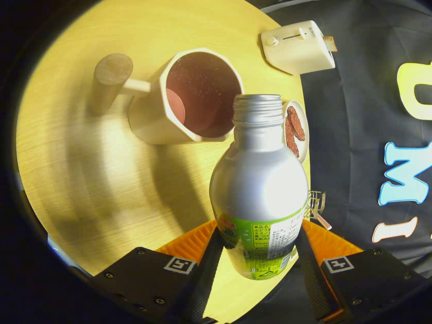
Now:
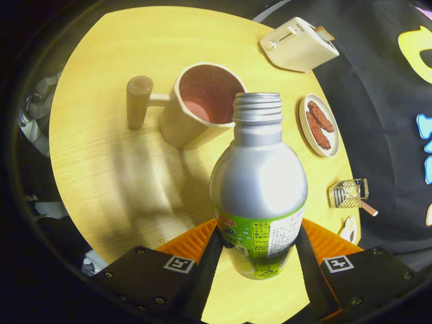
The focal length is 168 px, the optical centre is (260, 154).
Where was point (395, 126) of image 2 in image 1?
[362, 147]
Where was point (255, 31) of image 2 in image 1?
[260, 22]
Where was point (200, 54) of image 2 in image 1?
[193, 34]
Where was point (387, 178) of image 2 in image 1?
[342, 193]
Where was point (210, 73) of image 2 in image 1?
[207, 63]
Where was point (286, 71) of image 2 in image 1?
[276, 70]
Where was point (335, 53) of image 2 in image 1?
[332, 65]
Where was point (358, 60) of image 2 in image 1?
[349, 76]
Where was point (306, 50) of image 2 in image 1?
[307, 55]
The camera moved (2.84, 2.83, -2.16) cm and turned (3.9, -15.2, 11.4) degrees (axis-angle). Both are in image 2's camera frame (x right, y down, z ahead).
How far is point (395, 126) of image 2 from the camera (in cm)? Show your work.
Match in image 1: (362, 147)
Lens distortion: too large to triangulate
Depth ≈ 51.9 cm
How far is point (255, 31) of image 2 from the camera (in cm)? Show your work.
Match in image 1: (260, 22)
Lens distortion: too large to triangulate
Depth ≈ 46.1 cm
